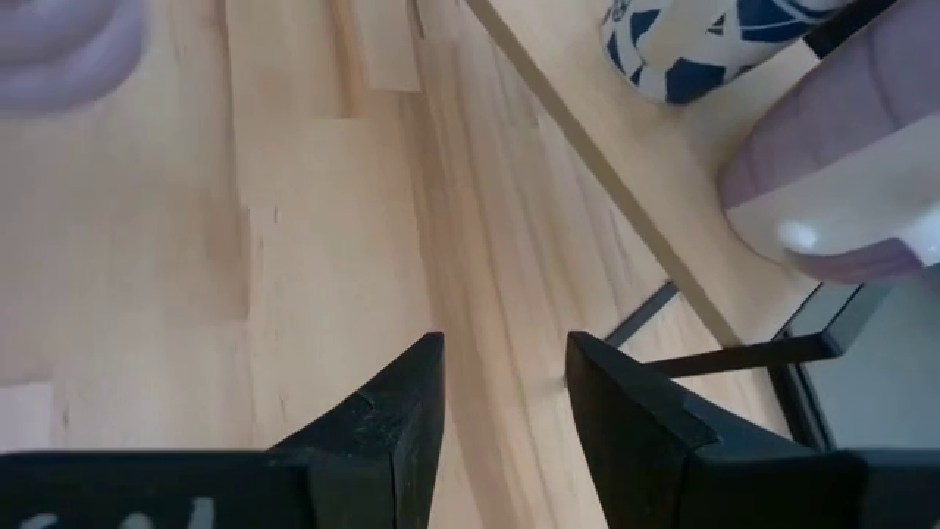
Query: How much more must the gripper move forward for its fingers to be level with the mug at (683,44)?
Result: 11.9 centimeters
Query: How far left or right of the fingertips is the mug at (683,44)?
Result: Right: 7.8 centimeters
Query: As seen by the hand camera, should the hand move up or down to line up on the mug at (683,44)?
Result: Up
